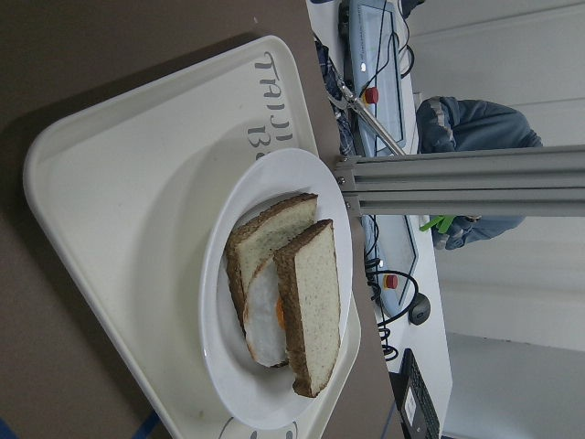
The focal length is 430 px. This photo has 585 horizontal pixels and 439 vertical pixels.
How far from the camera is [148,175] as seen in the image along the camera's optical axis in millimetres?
268

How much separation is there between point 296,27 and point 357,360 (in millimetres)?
404

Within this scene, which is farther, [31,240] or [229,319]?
[229,319]

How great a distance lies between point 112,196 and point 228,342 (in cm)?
15.0

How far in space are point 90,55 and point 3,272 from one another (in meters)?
0.123

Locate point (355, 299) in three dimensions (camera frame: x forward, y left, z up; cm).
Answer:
(54.6, -8.0, -9.9)

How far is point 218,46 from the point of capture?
32.2cm

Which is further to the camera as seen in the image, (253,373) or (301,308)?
(253,373)

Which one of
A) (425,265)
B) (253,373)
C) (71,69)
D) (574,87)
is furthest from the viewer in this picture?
(574,87)

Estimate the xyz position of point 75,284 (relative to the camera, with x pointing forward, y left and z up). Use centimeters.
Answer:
(22.8, 11.7, -3.4)

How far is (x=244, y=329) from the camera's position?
1.116 ft

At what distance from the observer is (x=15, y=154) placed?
0.202 meters

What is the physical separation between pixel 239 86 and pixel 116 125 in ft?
0.408

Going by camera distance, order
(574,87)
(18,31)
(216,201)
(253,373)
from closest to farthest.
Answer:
(18,31) < (216,201) < (253,373) < (574,87)

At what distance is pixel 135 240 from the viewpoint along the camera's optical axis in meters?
0.260

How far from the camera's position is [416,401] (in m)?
0.958

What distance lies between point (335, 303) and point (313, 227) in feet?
0.262

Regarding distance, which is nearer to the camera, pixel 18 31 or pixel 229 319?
pixel 18 31

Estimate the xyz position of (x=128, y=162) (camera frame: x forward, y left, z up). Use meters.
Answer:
(0.255, 0.099, 0.036)

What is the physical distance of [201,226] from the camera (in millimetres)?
308

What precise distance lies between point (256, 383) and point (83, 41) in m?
0.278

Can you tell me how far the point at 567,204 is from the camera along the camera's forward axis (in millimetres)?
395

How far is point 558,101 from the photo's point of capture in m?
2.027
